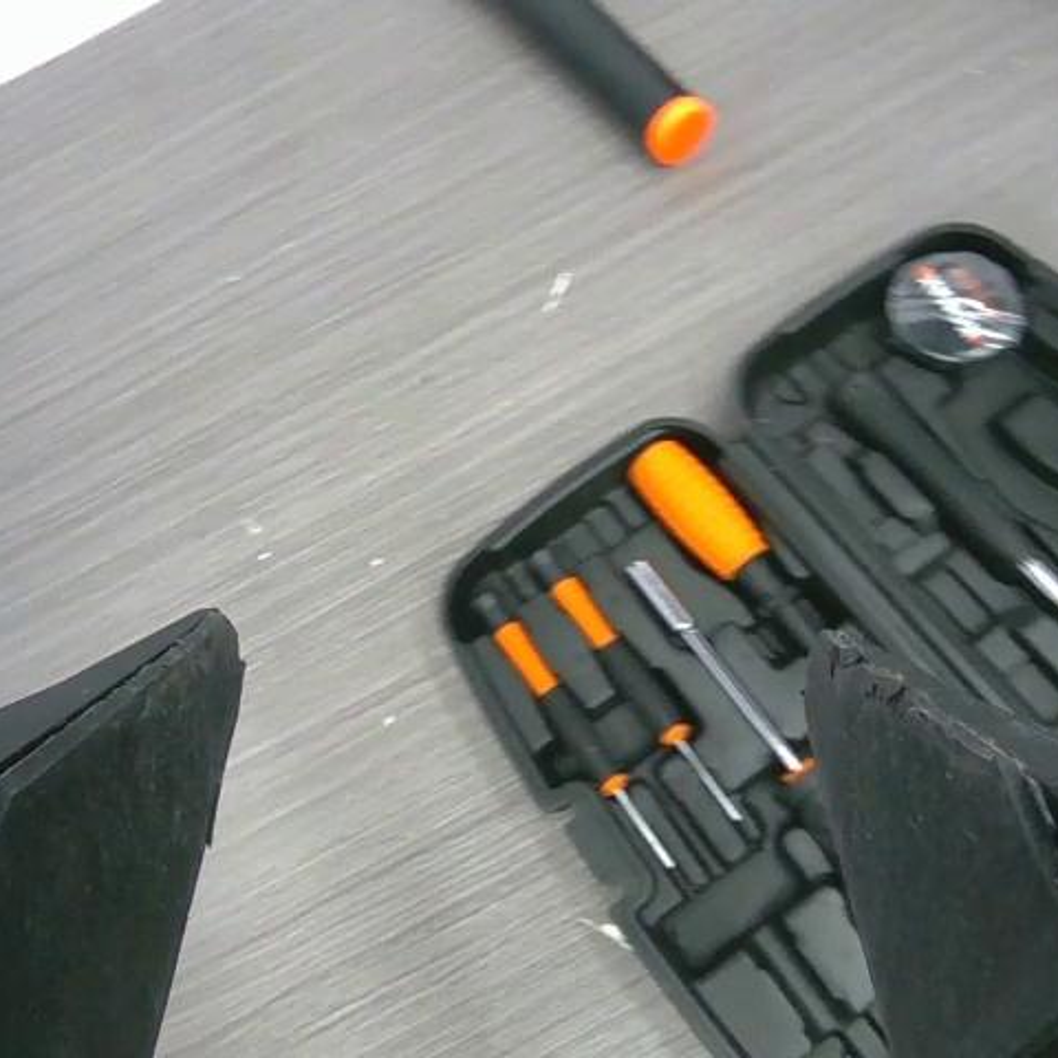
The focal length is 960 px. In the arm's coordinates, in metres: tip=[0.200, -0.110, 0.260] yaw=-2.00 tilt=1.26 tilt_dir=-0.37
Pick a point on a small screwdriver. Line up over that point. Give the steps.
Small screwdriver: pixel (563, 715)
Spot straight below the gripper: (636, 801)
Offset right in the image: about -0.027 m
Offset up in the image: about 0.033 m
Image right, in the arm's axes = (cos(yaw), sin(yaw)) = (cos(-2.00), sin(-2.00)) = (-0.416, -0.909)
Image up, in the arm's axes = (-sin(yaw), cos(yaw)) = (0.909, -0.416)
Move = offset right * image right + offset up * image up = -0.027 * (-0.416, -0.909) + 0.033 * (0.909, -0.416) = (0.041, 0.011) m
Target = tip + move = (0.200, -0.110) + (0.041, 0.011) = (0.241, -0.099) m
Length of the move = sqrt(0.041^2 + 0.011^2) = 0.042 m
Lined up to begin with (within 0.02 m)? 0.042 >= 0.02, so no
